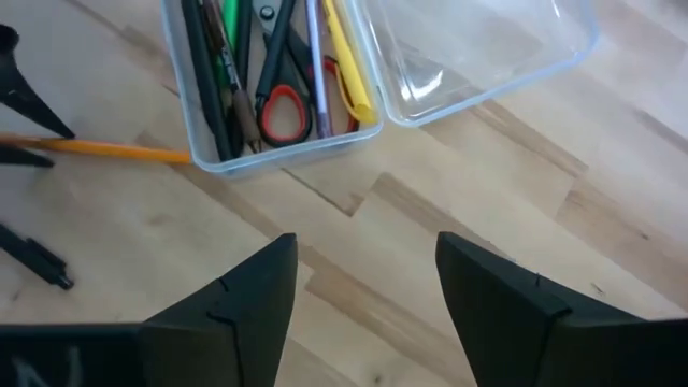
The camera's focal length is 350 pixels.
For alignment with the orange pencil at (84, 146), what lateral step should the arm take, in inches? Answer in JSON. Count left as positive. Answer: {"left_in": 7.3}
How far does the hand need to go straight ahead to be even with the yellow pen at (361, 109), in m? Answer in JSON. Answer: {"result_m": 0.152}
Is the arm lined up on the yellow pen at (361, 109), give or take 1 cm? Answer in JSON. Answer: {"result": false}
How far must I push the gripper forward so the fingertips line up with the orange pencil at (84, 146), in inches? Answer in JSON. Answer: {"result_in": 5.4}
